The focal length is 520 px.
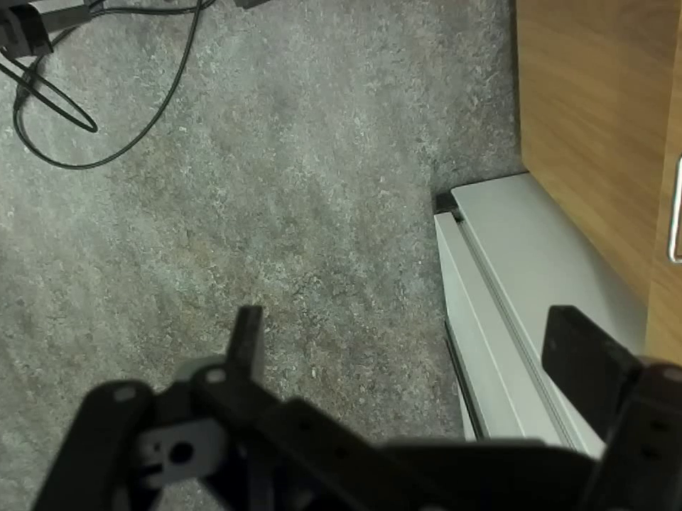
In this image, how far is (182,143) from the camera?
119.0cm

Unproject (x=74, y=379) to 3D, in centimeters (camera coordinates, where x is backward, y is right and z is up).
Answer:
(-156.7, -83.3, -38.8)

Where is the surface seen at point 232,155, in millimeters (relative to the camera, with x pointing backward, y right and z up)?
(-1212, -256, 237)

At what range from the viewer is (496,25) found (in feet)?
3.536

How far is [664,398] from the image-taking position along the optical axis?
0.111 meters

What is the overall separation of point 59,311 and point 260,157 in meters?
0.761

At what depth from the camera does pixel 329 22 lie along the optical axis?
1.076 m

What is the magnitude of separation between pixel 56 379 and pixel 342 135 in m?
1.171

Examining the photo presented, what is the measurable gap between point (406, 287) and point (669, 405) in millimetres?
1303

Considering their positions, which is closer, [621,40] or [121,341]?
[621,40]

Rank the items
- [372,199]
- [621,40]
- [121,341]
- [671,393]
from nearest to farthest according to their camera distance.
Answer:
1. [671,393]
2. [621,40]
3. [372,199]
4. [121,341]

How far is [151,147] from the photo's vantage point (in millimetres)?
1190

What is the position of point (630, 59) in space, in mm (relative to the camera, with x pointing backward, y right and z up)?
(-600, 316, 216)

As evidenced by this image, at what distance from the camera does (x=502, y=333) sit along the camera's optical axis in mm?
820

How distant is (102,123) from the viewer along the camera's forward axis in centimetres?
115.3

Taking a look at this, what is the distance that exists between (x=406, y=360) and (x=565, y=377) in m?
1.393

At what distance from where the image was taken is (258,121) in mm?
1176

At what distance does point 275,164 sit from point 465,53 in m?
0.476

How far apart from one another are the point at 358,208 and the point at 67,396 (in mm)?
1123

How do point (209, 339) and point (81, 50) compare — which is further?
point (209, 339)

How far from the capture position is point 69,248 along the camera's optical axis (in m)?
1.321

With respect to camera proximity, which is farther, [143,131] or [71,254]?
[71,254]

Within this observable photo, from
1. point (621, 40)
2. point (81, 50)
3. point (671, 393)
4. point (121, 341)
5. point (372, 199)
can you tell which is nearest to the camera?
point (671, 393)
